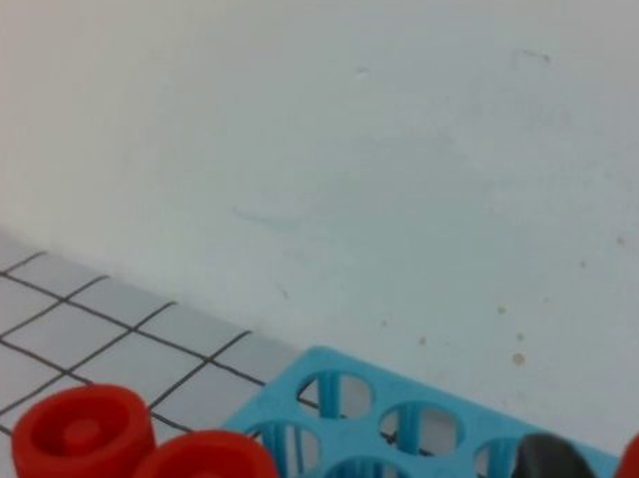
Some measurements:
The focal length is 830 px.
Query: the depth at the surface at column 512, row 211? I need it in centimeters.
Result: 27.0 centimeters
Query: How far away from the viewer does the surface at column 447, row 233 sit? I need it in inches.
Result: 11.3 inches
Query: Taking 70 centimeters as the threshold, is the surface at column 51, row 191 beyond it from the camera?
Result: no
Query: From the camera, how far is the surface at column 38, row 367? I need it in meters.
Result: 0.365 meters
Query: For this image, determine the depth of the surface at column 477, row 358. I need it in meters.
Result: 0.301 meters
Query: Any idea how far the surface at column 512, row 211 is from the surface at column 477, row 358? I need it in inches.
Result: 2.4 inches
